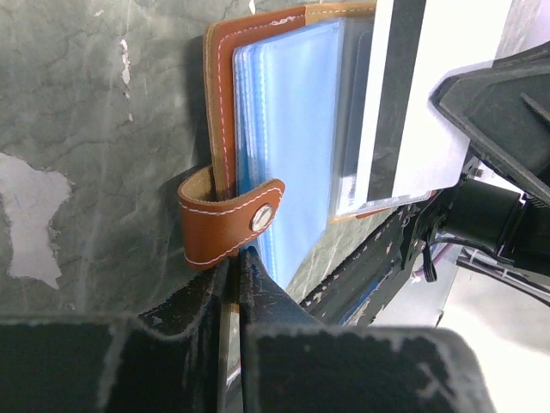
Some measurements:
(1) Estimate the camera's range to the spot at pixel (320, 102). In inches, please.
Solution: 5.5
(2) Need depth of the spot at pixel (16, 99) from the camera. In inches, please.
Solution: 3.0
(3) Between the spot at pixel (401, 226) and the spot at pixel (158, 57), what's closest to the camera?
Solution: spot at pixel (158, 57)
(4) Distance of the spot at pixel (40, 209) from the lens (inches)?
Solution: 3.5
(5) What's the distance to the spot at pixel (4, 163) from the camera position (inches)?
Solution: 3.1
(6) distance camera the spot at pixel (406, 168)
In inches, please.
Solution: 6.6
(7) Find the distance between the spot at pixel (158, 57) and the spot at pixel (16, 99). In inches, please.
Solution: 1.5
